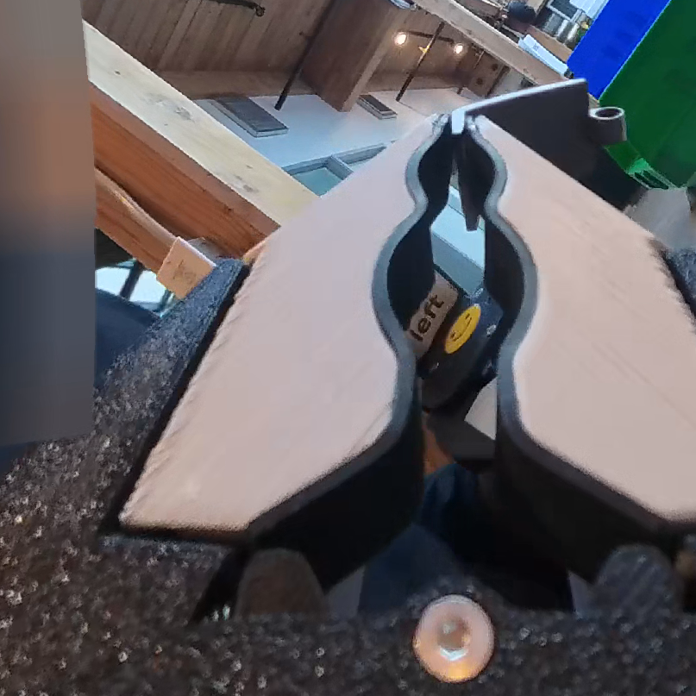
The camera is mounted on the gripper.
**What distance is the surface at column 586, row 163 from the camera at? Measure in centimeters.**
27.1

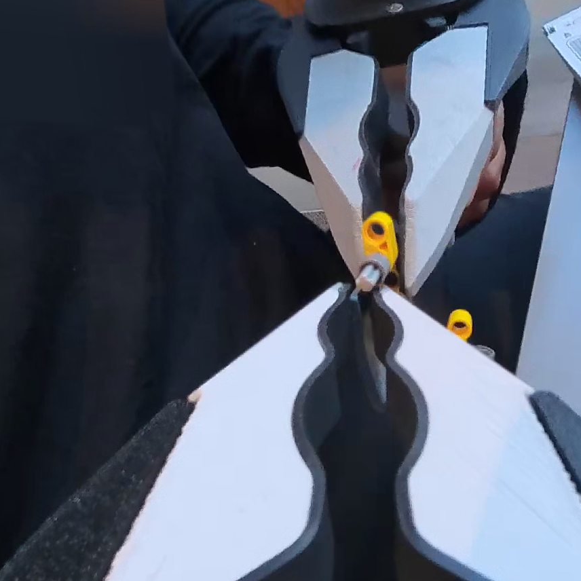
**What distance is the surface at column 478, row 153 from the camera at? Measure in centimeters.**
16.3

